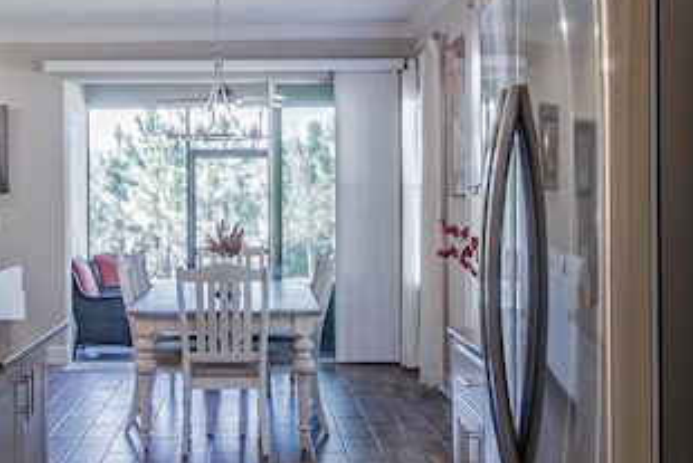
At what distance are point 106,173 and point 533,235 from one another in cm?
729

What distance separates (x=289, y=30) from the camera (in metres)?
7.38

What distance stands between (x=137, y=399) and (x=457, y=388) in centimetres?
262

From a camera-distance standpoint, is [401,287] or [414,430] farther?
[401,287]

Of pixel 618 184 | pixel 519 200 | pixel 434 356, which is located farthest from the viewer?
pixel 434 356

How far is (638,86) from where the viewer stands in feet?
4.84

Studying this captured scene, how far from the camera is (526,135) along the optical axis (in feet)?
5.62

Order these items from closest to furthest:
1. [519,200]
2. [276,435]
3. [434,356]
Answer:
[519,200], [276,435], [434,356]

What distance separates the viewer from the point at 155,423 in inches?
219

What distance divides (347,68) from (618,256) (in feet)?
19.9

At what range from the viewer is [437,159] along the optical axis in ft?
21.5

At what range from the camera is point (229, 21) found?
23.5ft

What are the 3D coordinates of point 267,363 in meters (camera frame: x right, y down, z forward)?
(-0.41, 0.67, 4.96)

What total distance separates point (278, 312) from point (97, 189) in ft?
13.4

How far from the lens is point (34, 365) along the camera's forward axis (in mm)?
3077

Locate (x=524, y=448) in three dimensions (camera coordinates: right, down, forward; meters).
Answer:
(0.31, 0.38, 1.75)

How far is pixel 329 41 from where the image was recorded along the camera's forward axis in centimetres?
748

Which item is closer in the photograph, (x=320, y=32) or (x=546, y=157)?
(x=546, y=157)

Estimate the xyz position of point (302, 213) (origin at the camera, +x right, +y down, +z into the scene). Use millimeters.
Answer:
(-375, -152, 8239)

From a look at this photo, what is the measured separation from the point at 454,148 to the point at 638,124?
15.2 feet

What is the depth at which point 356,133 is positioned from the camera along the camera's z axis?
7.48 meters

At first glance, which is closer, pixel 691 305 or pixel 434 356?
pixel 691 305

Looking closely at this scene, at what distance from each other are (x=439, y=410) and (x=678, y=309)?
4.60m
